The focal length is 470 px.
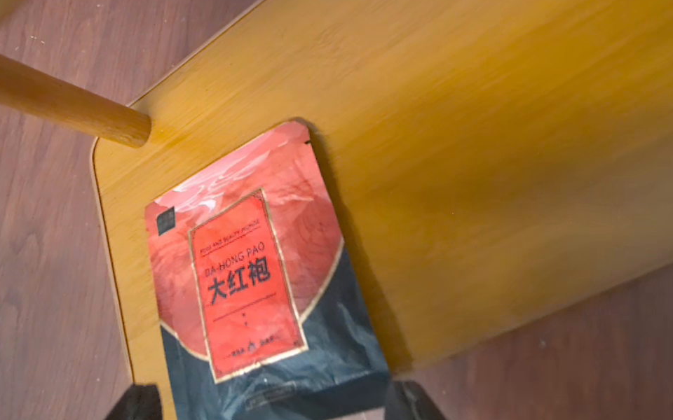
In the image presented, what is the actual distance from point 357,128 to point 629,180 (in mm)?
74

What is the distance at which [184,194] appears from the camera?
0.585 ft

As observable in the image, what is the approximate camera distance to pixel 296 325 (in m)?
0.149

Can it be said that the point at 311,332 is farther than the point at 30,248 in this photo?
No

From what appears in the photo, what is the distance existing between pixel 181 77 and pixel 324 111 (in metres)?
0.071

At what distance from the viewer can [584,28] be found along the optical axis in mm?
136

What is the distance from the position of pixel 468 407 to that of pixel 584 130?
7.7cm

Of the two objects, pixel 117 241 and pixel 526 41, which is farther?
pixel 117 241

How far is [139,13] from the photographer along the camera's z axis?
0.719 ft

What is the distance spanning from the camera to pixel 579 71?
0.443ft

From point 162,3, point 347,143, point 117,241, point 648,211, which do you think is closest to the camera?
point 648,211

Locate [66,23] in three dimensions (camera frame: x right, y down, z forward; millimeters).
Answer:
(-155, -99, 242)

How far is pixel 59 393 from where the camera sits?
20.4 cm

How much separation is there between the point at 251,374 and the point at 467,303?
0.226 feet

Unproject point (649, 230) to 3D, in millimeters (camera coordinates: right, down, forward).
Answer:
(75, 4, 127)

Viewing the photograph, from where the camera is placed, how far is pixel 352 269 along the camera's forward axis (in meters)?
0.145

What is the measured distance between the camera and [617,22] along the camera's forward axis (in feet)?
0.436

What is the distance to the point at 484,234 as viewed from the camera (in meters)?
0.140

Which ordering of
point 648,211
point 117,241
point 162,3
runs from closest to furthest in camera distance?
point 648,211, point 117,241, point 162,3

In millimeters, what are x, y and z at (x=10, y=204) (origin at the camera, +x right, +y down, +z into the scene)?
(-177, -3, 238)

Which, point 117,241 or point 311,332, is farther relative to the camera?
point 117,241

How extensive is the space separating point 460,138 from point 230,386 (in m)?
0.102
